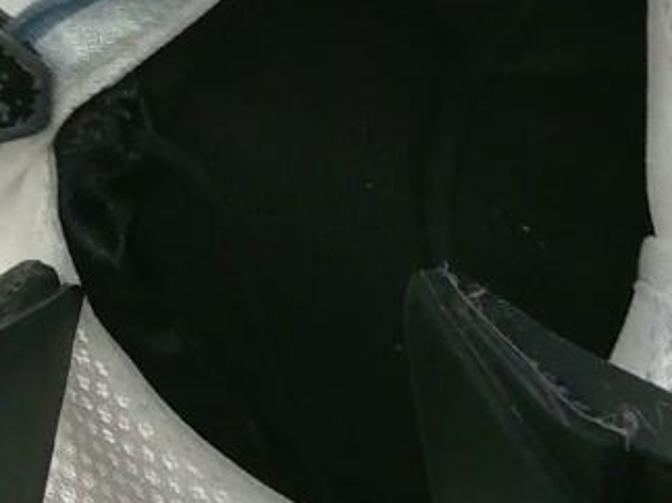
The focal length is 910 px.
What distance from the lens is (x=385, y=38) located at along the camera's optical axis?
0.606ft

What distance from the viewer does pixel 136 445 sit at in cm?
15.6

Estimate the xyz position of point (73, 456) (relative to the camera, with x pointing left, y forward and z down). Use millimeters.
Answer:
(45, 155, 35)

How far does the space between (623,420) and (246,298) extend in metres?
0.10

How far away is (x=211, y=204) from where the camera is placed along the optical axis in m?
0.18

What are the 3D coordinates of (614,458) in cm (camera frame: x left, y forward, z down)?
(-2.2, 7.5, 1.6)

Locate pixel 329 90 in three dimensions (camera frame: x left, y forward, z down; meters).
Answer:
(0.002, 0.184, -0.033)

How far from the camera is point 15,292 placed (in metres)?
0.12

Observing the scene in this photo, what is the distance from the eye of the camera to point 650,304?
152 millimetres

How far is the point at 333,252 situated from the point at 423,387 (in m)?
0.04

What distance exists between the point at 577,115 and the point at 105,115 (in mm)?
97

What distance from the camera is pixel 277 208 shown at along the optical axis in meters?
0.18

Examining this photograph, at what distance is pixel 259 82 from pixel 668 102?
78mm

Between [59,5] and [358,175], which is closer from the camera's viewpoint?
[59,5]

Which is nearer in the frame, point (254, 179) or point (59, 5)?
point (59, 5)

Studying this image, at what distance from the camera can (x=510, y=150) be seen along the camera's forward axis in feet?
0.62

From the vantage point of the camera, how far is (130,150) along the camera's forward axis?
6.71 inches

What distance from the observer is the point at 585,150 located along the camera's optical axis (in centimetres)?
19.1

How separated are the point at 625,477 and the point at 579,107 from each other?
0.13 metres

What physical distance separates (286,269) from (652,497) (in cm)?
11.9
